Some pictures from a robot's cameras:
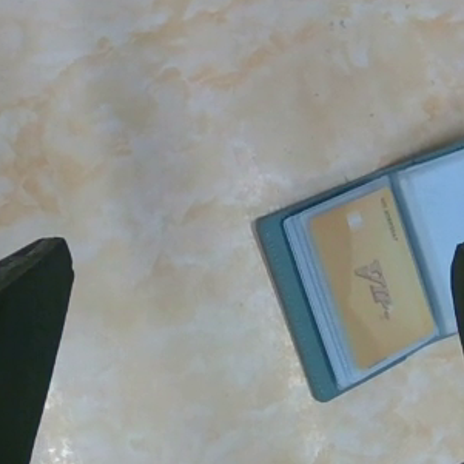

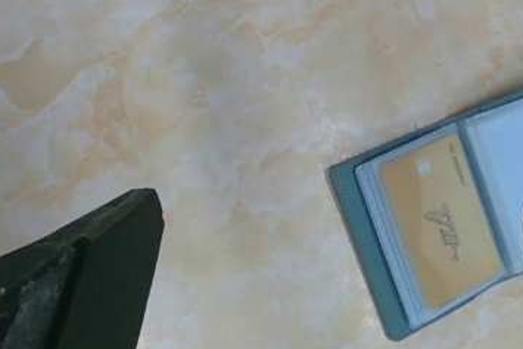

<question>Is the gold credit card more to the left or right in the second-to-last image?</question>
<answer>right</answer>
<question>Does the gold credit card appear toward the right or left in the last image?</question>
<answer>right</answer>
